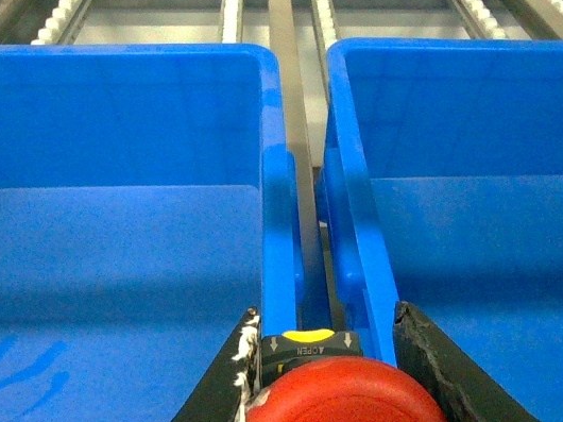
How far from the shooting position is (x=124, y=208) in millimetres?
441

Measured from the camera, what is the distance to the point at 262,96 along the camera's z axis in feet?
1.033

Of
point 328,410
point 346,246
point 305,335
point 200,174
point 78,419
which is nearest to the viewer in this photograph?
point 328,410

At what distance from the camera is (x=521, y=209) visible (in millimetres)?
450

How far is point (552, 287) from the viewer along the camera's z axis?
0.396 metres

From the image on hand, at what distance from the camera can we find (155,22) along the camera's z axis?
92.4cm

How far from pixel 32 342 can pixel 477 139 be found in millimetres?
450

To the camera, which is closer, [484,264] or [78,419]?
[78,419]

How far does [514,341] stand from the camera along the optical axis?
0.361 m

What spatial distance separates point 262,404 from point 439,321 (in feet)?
1.122

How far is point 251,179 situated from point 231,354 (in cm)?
38.1

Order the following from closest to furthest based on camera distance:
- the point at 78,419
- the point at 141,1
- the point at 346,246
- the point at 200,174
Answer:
the point at 346,246 < the point at 78,419 < the point at 200,174 < the point at 141,1

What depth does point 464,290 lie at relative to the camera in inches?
15.43

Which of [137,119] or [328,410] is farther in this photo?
[137,119]

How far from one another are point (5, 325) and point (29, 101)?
19.3 cm

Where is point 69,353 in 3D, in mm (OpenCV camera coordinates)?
(-174, 117, 351)

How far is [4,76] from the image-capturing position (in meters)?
0.355

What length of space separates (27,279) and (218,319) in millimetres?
182

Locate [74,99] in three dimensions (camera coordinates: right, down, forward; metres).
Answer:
(-0.176, -0.095, 0.372)

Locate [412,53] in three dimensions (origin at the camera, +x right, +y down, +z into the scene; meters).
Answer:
(0.107, -0.129, 0.351)

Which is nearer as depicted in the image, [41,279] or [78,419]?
[78,419]

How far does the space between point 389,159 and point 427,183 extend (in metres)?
0.057

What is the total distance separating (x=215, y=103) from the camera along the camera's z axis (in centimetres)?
37.8
